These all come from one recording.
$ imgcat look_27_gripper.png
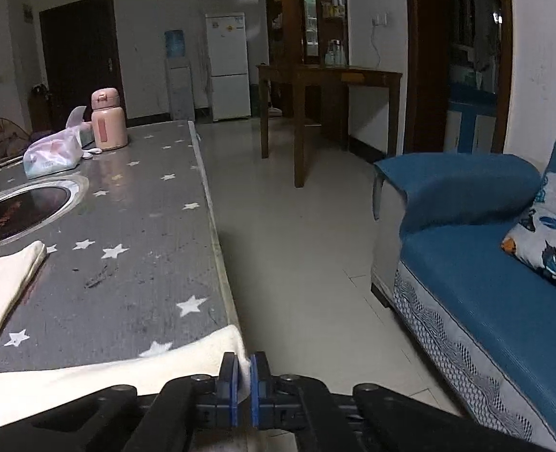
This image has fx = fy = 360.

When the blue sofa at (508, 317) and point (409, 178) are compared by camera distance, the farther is point (409, 178).
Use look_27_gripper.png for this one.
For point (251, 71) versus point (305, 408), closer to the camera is point (305, 408).
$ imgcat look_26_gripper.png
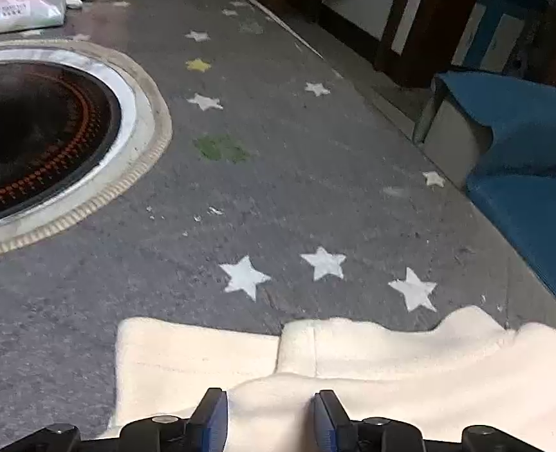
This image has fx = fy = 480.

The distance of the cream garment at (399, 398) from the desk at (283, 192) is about 15.3 cm.
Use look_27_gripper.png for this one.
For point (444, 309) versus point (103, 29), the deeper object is point (103, 29).
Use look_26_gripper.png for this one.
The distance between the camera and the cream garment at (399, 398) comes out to 16.9 cm.
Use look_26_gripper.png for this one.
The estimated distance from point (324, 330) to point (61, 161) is 19.3 cm.
